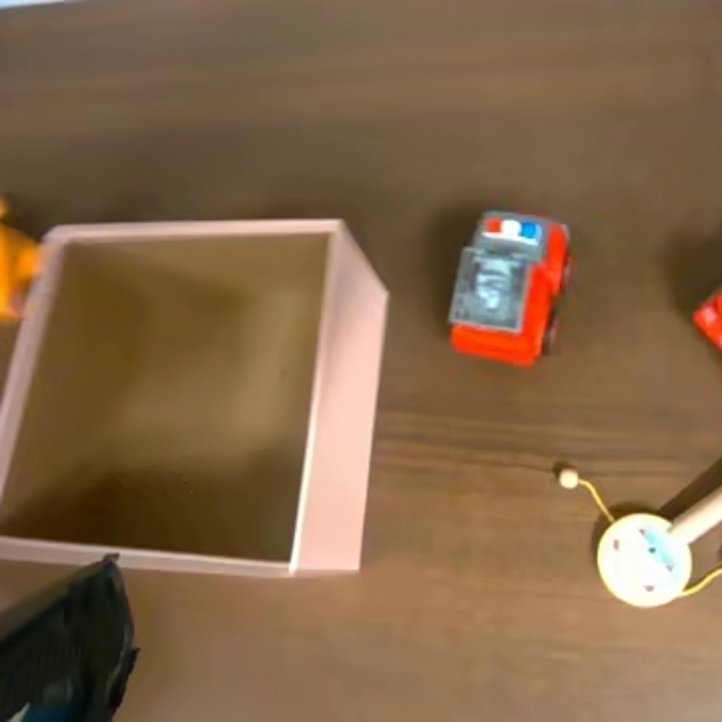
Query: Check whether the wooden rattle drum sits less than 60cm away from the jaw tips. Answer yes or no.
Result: yes
